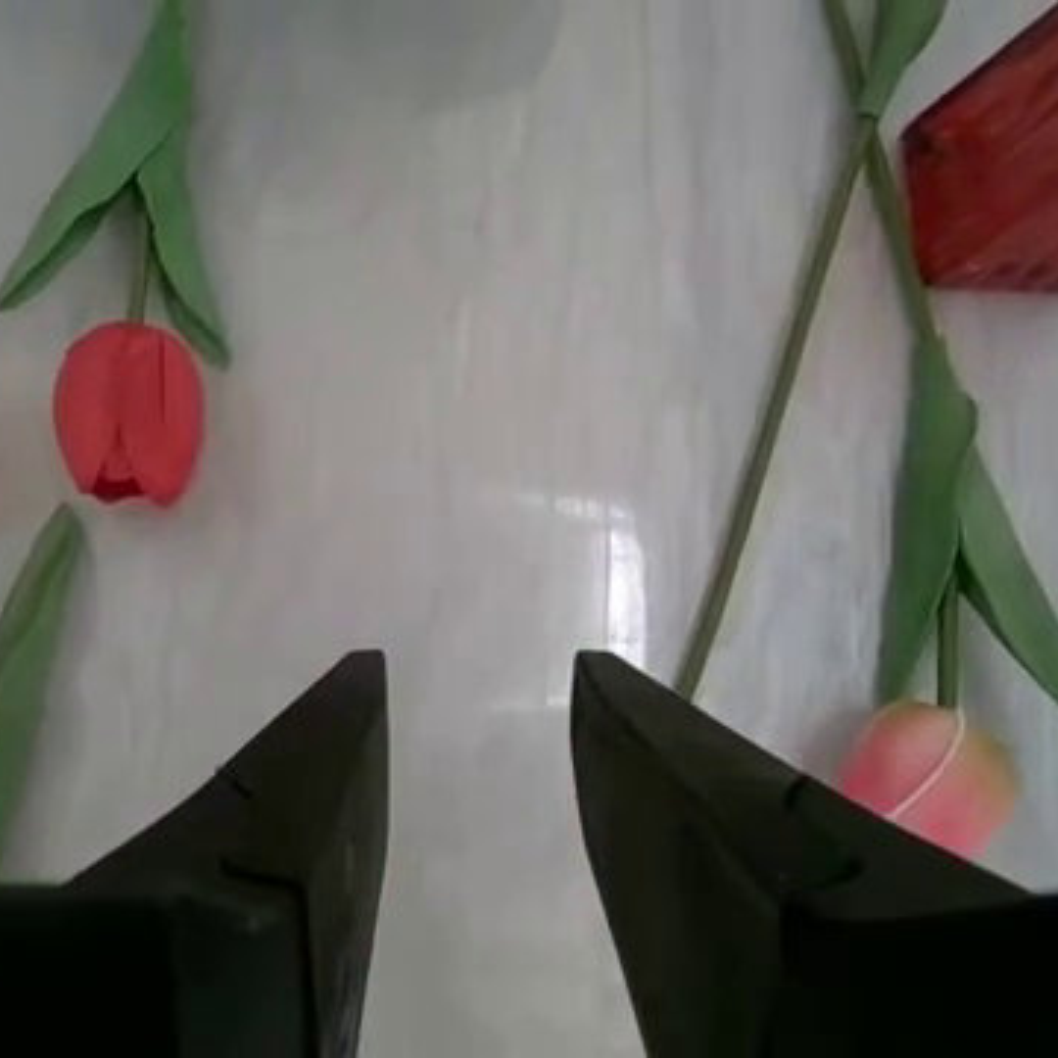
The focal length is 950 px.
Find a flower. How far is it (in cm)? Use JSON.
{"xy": [127, 392], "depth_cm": 23.0}
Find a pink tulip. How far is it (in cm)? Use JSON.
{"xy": [930, 774], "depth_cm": 21.4}
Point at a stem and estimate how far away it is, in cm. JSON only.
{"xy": [715, 601], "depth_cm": 25.0}
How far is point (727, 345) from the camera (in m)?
0.264
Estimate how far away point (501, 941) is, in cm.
23.2
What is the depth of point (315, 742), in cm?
8.0
